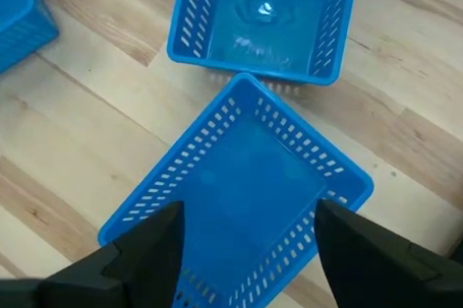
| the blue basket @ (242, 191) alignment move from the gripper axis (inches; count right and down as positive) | [0.3, 2.6] |
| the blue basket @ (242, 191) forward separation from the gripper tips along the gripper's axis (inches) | 5.8 |
